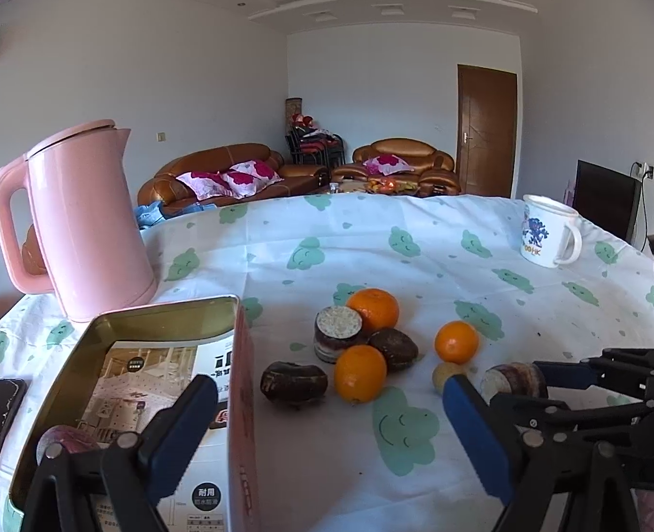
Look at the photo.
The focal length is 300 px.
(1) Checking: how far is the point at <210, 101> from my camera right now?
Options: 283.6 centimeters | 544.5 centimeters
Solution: 283.6 centimeters
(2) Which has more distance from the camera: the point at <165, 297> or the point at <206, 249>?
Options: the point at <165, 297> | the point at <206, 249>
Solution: the point at <206, 249>
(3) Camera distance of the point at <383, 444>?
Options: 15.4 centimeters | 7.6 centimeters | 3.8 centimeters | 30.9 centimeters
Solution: 15.4 centimeters
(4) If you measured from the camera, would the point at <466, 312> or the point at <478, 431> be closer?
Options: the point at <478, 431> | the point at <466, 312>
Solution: the point at <478, 431>
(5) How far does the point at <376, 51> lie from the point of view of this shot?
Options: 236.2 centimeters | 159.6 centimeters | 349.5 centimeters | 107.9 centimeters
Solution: 349.5 centimeters
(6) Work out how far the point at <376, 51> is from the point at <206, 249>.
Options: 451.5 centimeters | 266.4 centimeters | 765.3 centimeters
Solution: 451.5 centimeters
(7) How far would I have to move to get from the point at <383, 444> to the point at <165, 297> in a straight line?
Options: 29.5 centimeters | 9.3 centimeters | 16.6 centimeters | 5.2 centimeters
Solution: 29.5 centimeters
